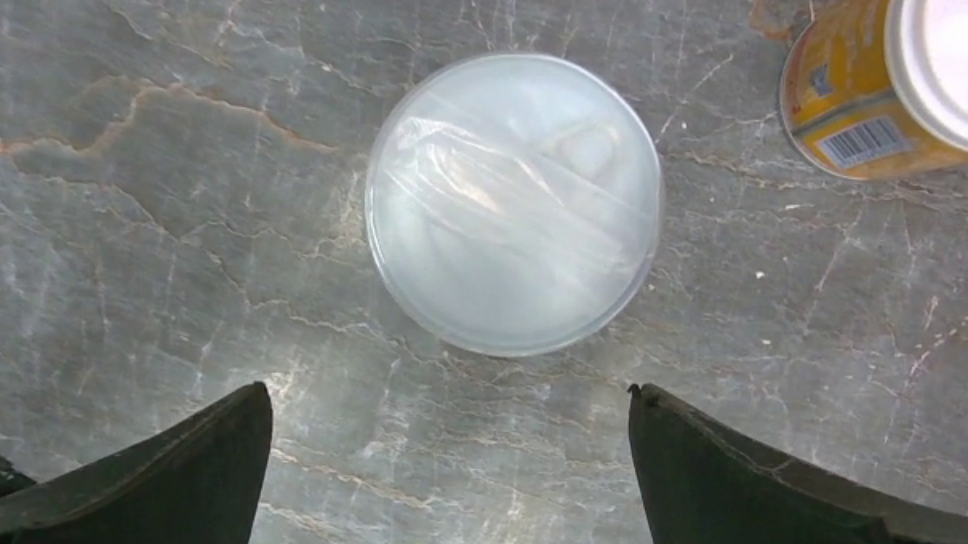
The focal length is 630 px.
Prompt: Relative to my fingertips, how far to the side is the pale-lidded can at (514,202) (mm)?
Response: right 16 mm

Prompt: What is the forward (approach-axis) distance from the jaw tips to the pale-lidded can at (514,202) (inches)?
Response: 1.6 in

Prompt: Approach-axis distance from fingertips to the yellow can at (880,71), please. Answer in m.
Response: 0.080 m

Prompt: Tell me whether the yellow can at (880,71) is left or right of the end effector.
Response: right

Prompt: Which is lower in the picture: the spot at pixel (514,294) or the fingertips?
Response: the fingertips

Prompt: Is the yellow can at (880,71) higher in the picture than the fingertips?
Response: yes

